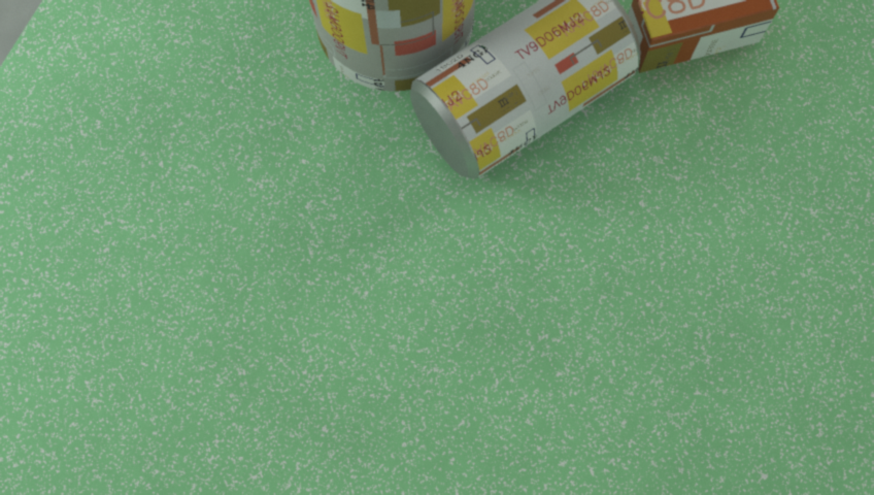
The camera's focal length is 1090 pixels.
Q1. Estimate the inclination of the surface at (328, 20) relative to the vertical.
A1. 1 degree

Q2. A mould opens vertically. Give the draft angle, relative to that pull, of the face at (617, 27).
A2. 63 degrees

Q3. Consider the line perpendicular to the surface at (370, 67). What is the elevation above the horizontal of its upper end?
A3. 0 degrees

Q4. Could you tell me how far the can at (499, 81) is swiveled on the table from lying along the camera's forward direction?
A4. 56 degrees

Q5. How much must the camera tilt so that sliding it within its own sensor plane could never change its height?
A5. 17 degrees

